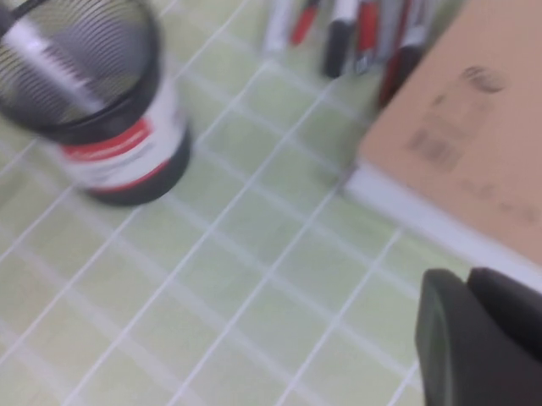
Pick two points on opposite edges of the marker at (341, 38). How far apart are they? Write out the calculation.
Physical size ≈ 1.5 cm
Edge pixels: (329, 35), (350, 40)
Apparent size = √((350 − 329)² + (40 − 35)²) = 22 px
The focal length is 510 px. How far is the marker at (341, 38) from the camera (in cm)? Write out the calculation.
Depth = focal length × physical size ÷ apparent size = 510 × 1.5 ÷ 22 = 34.8 cm
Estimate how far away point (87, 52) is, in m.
0.285
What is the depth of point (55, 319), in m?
0.306
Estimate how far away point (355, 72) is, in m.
0.354
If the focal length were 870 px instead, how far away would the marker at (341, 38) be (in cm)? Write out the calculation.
Depth = focal length × physical size ÷ apparent size = 870 × 1.5 ÷ 22 = 59.3 cm
